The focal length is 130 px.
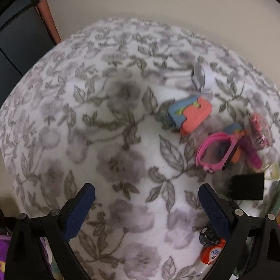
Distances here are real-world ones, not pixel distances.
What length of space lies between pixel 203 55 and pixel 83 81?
30.0cm

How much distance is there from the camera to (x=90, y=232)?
0.155 metres

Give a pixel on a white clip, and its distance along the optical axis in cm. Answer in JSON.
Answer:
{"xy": [202, 77], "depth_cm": 20.1}

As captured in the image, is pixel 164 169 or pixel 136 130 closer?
pixel 164 169

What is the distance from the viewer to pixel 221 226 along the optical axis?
0.060 metres

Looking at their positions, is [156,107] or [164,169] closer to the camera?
[164,169]

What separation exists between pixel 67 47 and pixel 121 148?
0.463 meters

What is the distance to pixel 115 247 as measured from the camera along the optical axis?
14.5 centimetres

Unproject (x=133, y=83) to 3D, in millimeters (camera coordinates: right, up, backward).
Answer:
(-13, 108, -237)

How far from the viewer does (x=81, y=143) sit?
0.672 ft

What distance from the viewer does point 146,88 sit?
230 millimetres

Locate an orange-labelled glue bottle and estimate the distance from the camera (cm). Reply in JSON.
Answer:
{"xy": [213, 252], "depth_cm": 11.5}

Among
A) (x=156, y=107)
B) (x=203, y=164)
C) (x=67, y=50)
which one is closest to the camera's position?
(x=203, y=164)

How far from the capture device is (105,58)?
0.279m

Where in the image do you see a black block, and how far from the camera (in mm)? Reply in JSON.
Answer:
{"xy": [247, 186], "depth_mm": 131}

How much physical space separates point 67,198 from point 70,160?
0.209ft

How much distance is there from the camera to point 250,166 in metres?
0.168

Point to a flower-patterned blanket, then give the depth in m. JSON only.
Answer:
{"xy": [107, 138], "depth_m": 0.204}

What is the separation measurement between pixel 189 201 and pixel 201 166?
0.054m

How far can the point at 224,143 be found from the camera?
16.9cm

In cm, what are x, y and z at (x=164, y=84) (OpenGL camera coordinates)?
(4.5, 10.7, -23.4)
